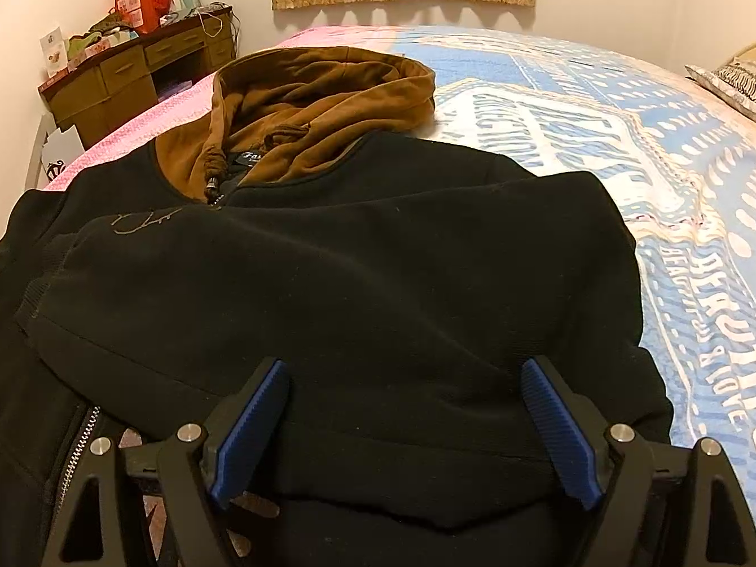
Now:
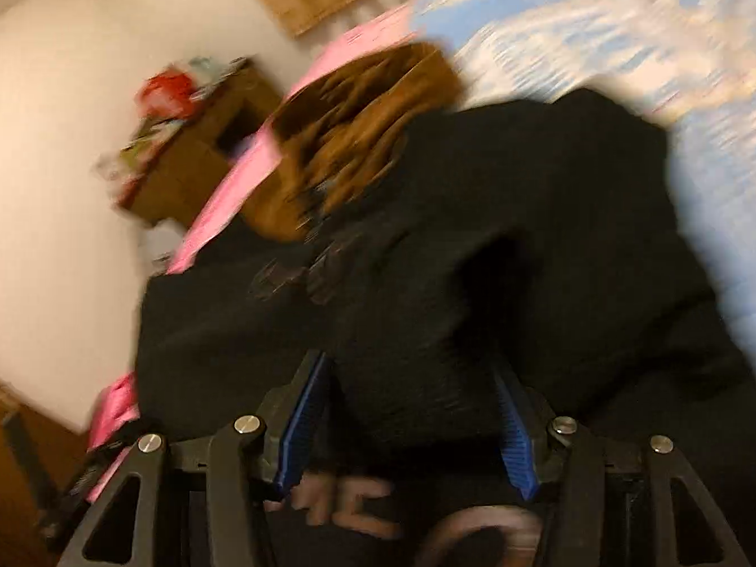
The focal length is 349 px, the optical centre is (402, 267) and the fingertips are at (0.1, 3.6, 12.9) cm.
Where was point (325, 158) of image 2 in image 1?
[263, 128]
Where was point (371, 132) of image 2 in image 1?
[328, 122]
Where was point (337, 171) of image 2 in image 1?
[272, 146]
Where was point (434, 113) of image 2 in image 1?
[401, 134]
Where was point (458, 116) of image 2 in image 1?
[427, 147]
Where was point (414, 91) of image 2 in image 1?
[390, 102]
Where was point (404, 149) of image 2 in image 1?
[357, 152]
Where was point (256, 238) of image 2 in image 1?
[161, 179]
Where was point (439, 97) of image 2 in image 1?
[411, 120]
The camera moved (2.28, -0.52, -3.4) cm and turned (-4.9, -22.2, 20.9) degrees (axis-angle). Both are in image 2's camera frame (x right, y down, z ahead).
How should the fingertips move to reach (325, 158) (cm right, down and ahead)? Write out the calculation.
In image 1: (263, 128)
Lens distortion: too large to triangulate
Estimated depth ≈ 32.7 cm
Right of the camera ≈ -7.6 cm
Down from the camera ≈ -10.8 cm
Offset = (right, down, depth) - fingertips = (-7.6, -10.8, 32.7) - (0.1, 3.6, 12.9) = (-7.7, -14.4, 19.8) cm
Between the fingers? no
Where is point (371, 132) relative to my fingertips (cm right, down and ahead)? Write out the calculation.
In image 1: (328, 122)
Lens distortion: too large to triangulate
Estimated depth ≈ 26.6 cm
Right of the camera ≈ -2.5 cm
Down from the camera ≈ -10.9 cm
Offset = (right, down, depth) - fingertips = (-2.5, -10.9, 26.6) - (0.1, 3.6, 12.9) = (-2.6, -14.5, 13.7) cm
Between the fingers? no
